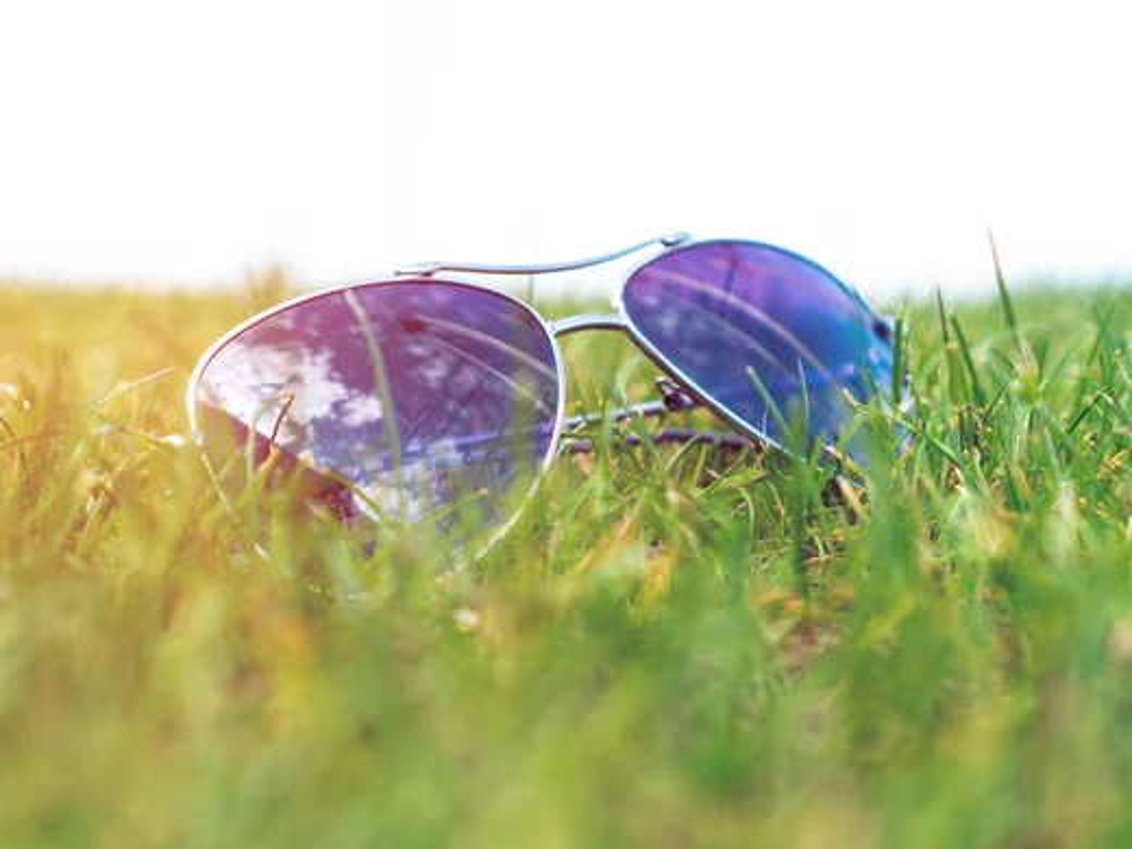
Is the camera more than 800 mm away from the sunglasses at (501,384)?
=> no
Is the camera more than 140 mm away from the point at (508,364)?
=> yes
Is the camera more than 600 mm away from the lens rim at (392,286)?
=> no
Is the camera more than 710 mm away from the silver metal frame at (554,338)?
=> no
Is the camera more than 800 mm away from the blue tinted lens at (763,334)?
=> no
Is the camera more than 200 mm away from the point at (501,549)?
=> yes
